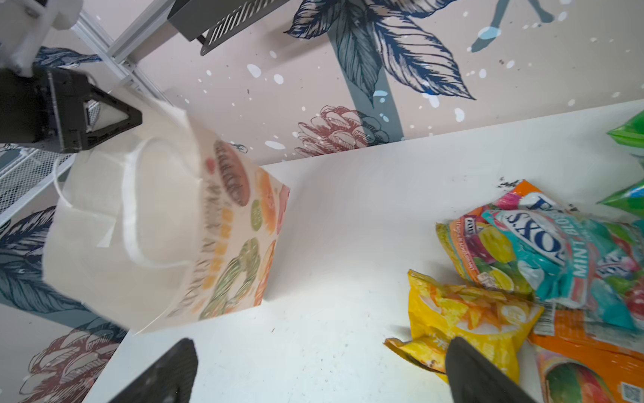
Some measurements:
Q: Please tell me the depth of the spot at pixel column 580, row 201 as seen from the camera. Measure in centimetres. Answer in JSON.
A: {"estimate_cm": 32.7}
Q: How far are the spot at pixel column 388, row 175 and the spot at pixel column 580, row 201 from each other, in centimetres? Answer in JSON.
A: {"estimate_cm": 28.0}
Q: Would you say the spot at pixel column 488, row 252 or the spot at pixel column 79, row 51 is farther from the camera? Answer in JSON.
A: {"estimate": "spot at pixel column 79, row 51"}
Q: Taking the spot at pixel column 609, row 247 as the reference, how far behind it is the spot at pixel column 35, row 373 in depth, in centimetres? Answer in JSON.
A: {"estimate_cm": 32.0}
